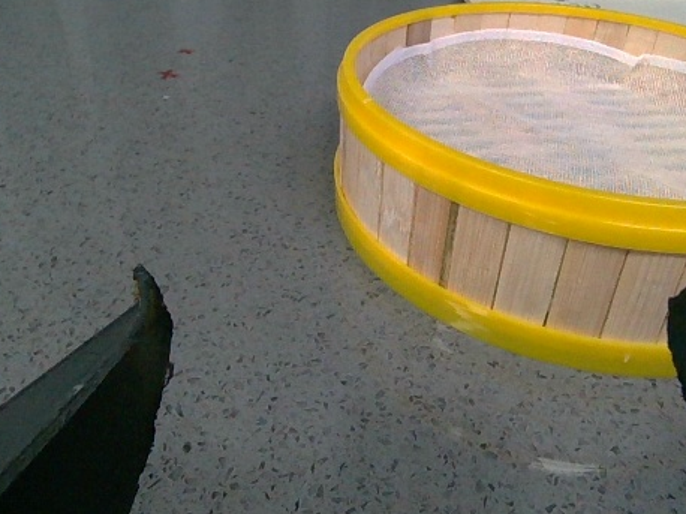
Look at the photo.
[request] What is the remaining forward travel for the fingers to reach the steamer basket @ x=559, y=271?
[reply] 7.1 cm
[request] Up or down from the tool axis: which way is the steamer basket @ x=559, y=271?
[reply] Down
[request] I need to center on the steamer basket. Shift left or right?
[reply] Right
